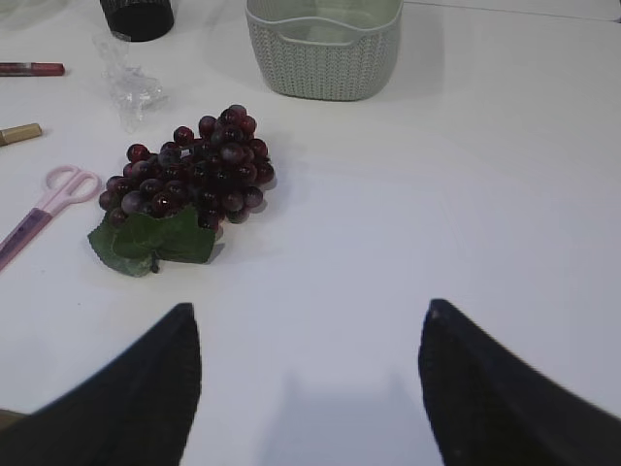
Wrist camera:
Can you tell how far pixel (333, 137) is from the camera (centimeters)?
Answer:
48.1 cm
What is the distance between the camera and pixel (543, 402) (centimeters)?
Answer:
7.4 cm
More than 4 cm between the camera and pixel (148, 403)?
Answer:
yes
